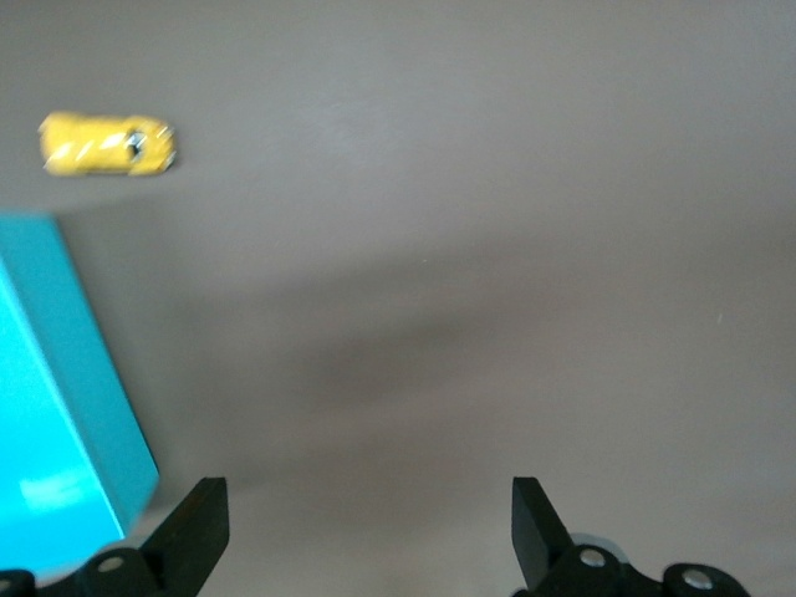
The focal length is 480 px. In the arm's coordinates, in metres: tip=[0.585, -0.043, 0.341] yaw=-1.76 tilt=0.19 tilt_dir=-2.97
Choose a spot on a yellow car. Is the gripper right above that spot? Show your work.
Yellow car: pixel (81, 143)
Where the gripper would land: (368, 275)
Gap right in the image ≈ -0.251 m
Gap up in the image ≈ 0.135 m
Image right, in the arm's axes = (cos(yaw), sin(yaw)) = (cos(-1.76), sin(-1.76)) = (-0.188, -0.982)
Image up, in the arm's axes = (-sin(yaw), cos(yaw)) = (0.982, -0.188)
Move = gap right × image right + gap up × image up = -0.251 × (-0.188, -0.982) + 0.135 × (0.982, -0.188) = (0.180, 0.221) m
New position = tip + move = (0.585, -0.043) + (0.180, 0.221) = (0.765, 0.178) m
Length of the move = √(0.180² + 0.221²) = 0.285 m
Lined up (within 0.02 m)? 0.285 ≥ 0.02, so no
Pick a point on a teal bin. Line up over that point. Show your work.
Teal bin: pixel (81, 404)
Where the gripper would land: (368, 275)
Gap right in the image ≈ -0.259 m
Gap up in the image ≈ -0.089 m
Image right, in the arm's axes = (cos(yaw), sin(yaw)) = (cos(-1.76), sin(-1.76)) = (-0.188, -0.982)
Image up, in the arm's axes = (-sin(yaw), cos(yaw)) = (0.982, -0.188)
Move = gap right × image right + gap up × image up = -0.259 × (-0.188, -0.982) + (-0.089) × (0.982, -0.188) = (-0.039, 0.271) m
New position = tip + move = (0.585, -0.043) + (-0.039, 0.271) = (0.546, 0.228) m
Length of the move = √((-0.039)² + 0.271²) = 0.274 m
Lined up before the move (within 0.02 m)? 0.274 ≥ 0.02, so no
